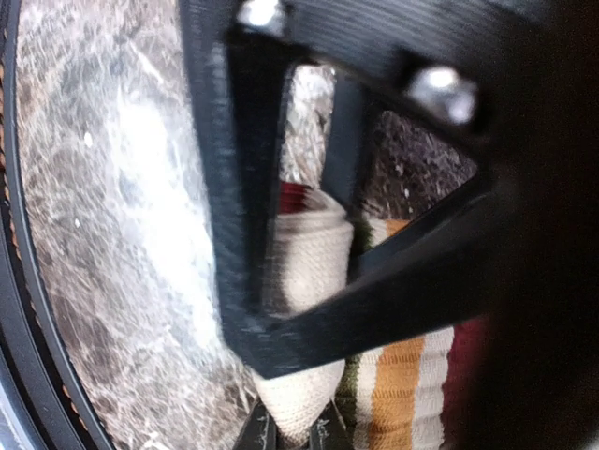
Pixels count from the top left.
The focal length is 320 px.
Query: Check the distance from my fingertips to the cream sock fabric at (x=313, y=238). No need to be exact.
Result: roughly 3 cm
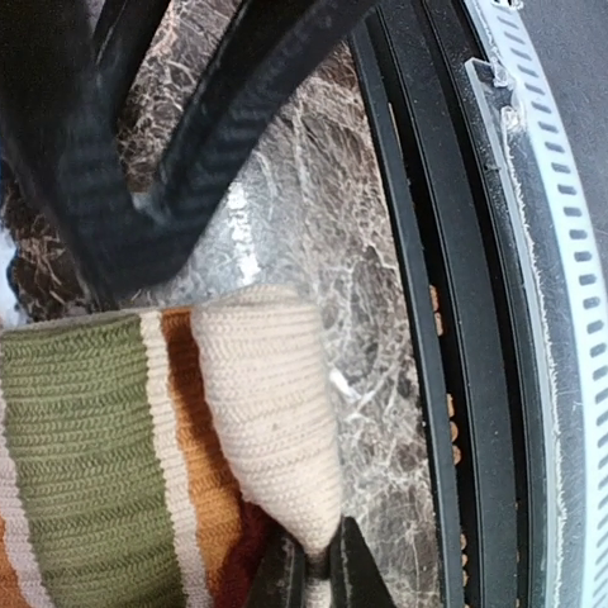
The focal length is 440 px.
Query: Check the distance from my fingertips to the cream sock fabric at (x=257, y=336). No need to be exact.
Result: roughly 5 cm
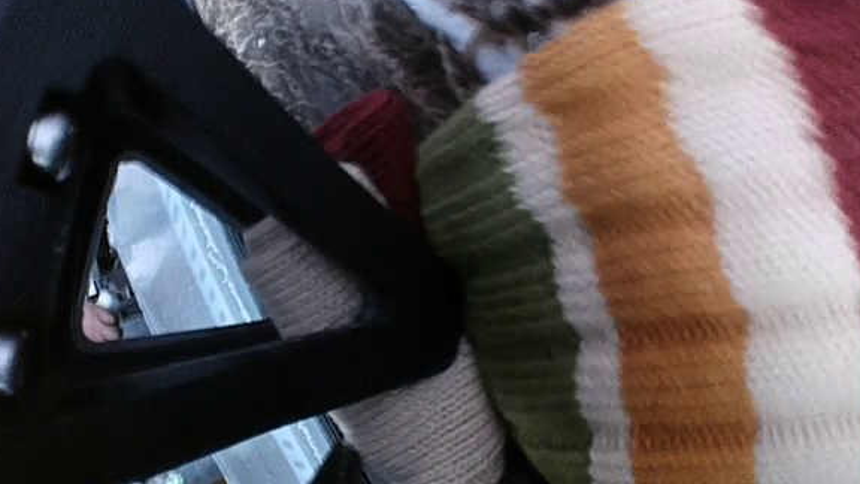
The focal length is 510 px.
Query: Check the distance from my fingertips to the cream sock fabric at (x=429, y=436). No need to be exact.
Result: roughly 1 cm
